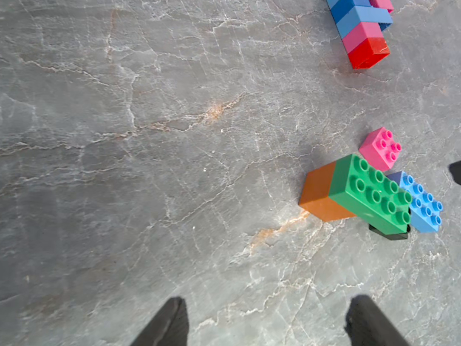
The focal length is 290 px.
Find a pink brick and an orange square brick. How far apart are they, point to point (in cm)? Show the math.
Pink brick: pixel (380, 149), depth: about 29.3 cm
Orange square brick: pixel (315, 200), depth: about 23.1 cm
Difference in the image plane: about 8.7 cm
Depth difference = 29.3 - 23.1 = 6.2 cm
Distance = sqrt(difference in the image plane^2 + depth difference^2) = sqrt(8.7^2 + 6.2^2) = 10.7 cm
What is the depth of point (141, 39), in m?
0.22
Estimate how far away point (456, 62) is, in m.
0.49
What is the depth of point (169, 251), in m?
0.19
